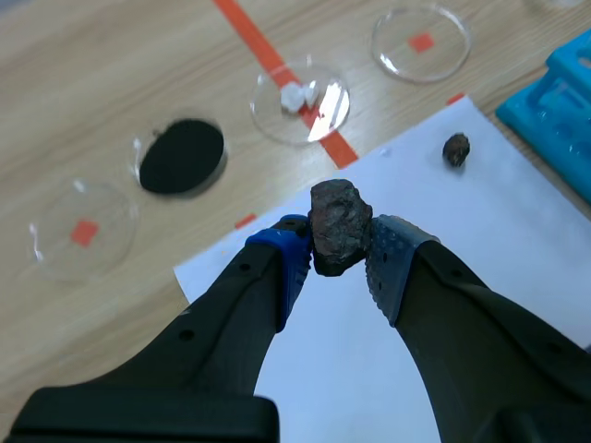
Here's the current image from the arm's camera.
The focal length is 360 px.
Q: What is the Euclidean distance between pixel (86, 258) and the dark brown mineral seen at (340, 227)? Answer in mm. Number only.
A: 252
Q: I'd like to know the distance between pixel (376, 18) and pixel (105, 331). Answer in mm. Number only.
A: 374
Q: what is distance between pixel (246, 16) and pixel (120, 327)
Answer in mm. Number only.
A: 321
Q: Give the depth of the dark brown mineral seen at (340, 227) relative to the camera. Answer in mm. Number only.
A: 136
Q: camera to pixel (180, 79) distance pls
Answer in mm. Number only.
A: 351
